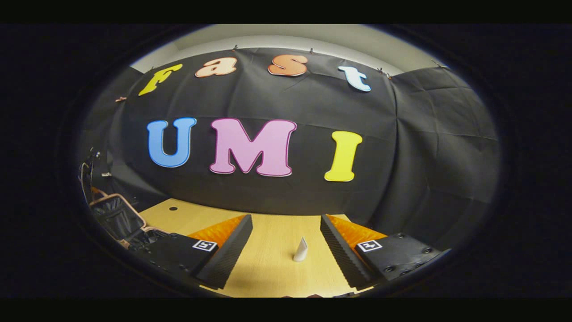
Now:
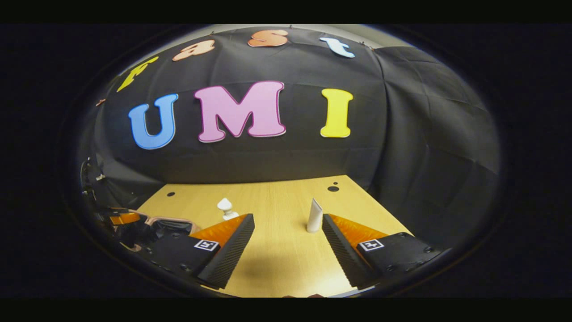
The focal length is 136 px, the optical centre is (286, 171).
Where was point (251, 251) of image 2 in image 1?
[240, 268]
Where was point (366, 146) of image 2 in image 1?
[368, 189]
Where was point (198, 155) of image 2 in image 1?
[207, 181]
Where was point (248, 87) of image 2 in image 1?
[262, 125]
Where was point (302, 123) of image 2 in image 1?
[308, 166]
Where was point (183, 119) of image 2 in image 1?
[198, 145]
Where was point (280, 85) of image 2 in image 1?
[293, 125]
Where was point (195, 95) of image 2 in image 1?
[212, 124]
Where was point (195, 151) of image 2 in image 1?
[205, 177]
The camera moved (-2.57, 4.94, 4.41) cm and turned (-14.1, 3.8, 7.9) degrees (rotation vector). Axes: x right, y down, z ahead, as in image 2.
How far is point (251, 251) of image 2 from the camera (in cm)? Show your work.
In image 1: (240, 268)
Lens distortion: too large to triangulate
Depth ~ 31.9 cm
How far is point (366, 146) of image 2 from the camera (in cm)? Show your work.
In image 1: (368, 189)
Lens distortion: too large to triangulate
Depth ~ 68.0 cm
